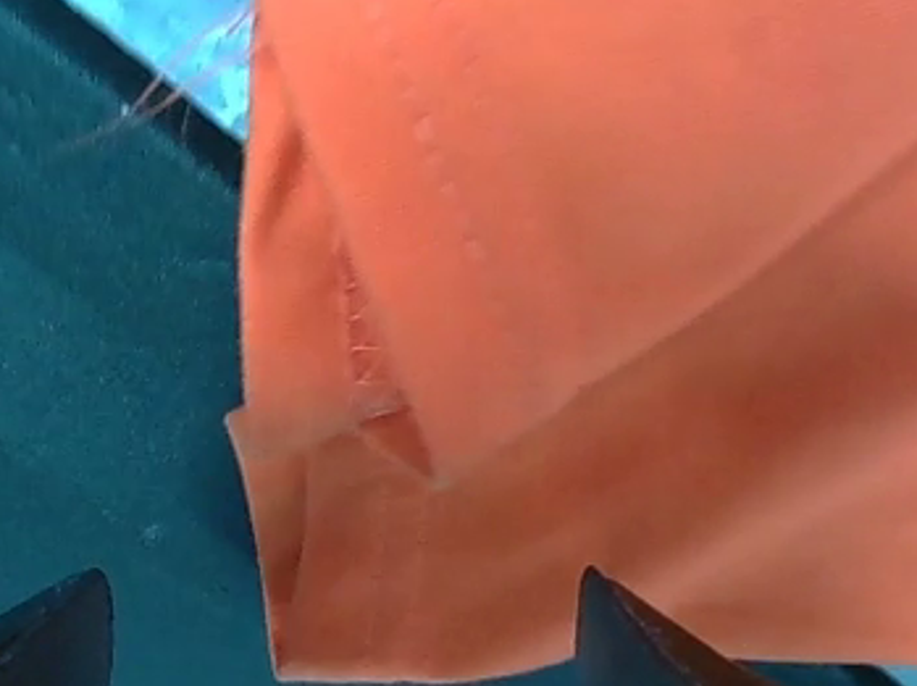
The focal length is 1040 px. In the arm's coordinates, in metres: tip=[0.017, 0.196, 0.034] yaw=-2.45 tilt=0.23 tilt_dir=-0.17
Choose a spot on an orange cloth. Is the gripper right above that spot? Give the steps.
Orange cloth: pixel (718, 245)
Going straight down, the gripper lands at: (356, 532)
Gap right in the picture: about 0.043 m
Gap up in the picture: about 0.055 m
Picture right, in the arm's axes = (cos(yaw), sin(yaw)) = (cos(-2.45), sin(-2.45)) = (-0.770, -0.638)
Picture up, in the arm's axes = (-sin(yaw), cos(yaw)) = (0.638, -0.770)
Move = gap right * picture right + gap up * picture up = 0.043 * (-0.770, -0.638) + 0.055 * (0.638, -0.770) = (0.002, -0.070) m
New position = tip + move = (0.017, 0.196) + (0.002, -0.070) = (0.019, 0.126) m
Length of the move = sqrt(0.002^2 + (-0.070)^2) = 0.070 m
Lined up (within 0.02 m)? 0.070 >= 0.02, so no
